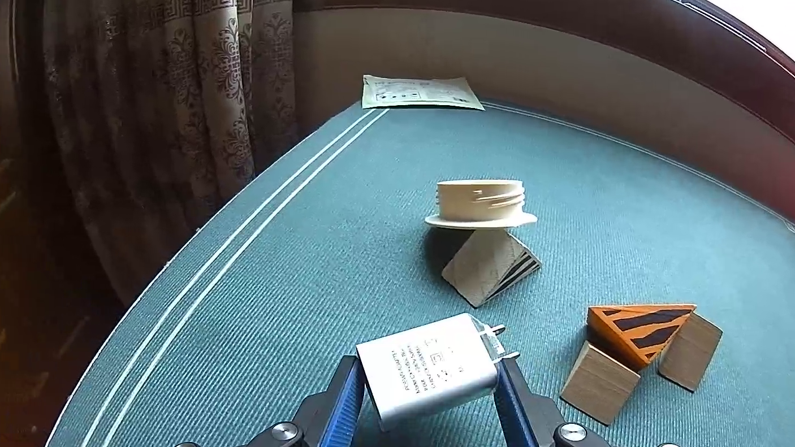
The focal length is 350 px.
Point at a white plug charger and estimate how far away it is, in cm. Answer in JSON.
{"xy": [435, 372], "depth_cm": 11.0}
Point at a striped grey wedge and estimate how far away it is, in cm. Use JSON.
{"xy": [490, 269], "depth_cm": 17.9}
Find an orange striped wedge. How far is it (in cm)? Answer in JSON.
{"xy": [642, 333], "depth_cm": 13.6}
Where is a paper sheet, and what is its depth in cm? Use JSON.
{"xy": [419, 91], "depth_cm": 39.6}
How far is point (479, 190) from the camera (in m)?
0.176
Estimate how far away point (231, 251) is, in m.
0.192
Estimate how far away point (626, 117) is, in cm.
41.9
